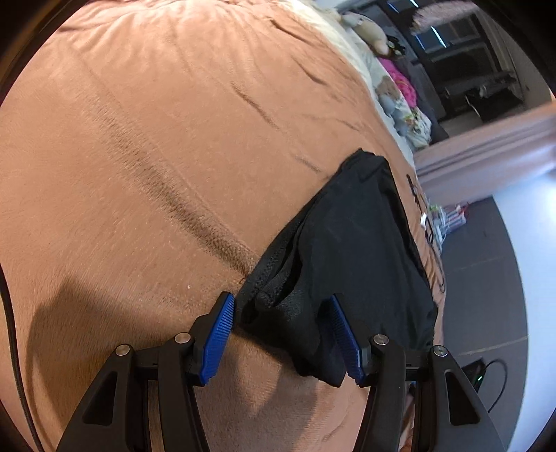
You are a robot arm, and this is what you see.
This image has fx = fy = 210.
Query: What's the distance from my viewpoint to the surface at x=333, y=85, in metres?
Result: It's 0.332 m away.
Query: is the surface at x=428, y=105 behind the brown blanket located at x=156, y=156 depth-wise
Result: yes
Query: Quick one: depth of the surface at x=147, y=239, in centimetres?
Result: Roughly 7.9 cm from the viewpoint.
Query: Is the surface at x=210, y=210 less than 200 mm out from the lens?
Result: yes
